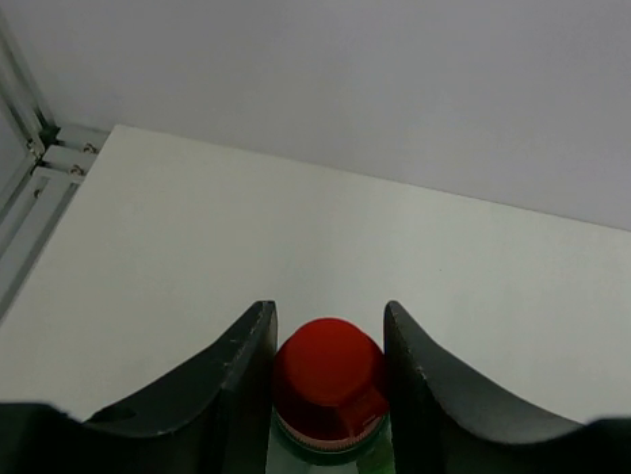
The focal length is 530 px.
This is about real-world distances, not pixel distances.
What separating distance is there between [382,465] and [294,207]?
1.223 ft

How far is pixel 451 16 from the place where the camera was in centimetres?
37.3

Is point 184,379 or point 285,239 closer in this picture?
point 184,379

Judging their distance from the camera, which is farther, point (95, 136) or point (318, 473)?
point (95, 136)

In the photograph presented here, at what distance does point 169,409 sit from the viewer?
0.076 meters

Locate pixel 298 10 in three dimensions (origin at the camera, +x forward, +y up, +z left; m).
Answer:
(0.395, 0.169, 0.013)

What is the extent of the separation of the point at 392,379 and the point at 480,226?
405 millimetres

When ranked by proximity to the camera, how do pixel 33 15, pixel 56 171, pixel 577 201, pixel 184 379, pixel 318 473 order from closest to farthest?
pixel 184 379 → pixel 318 473 → pixel 33 15 → pixel 577 201 → pixel 56 171

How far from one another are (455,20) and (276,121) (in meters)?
0.187

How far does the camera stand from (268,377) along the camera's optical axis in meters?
0.124

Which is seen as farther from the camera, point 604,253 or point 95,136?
point 95,136

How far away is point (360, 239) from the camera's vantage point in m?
0.490

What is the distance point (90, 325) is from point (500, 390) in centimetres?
40.6

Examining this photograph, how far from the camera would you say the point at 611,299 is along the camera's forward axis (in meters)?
0.470

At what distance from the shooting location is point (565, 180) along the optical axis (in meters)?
0.477

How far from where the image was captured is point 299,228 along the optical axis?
0.491m

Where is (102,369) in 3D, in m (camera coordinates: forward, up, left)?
(0.409, -0.102, 0.165)

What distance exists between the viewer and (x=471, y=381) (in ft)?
0.292

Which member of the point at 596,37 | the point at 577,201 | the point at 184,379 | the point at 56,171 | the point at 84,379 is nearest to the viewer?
the point at 184,379

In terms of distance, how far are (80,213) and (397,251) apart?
0.960 ft

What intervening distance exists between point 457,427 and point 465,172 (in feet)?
1.506

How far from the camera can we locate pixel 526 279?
0.476m

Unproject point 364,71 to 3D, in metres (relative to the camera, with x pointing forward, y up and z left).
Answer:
(0.427, 0.133, -0.040)
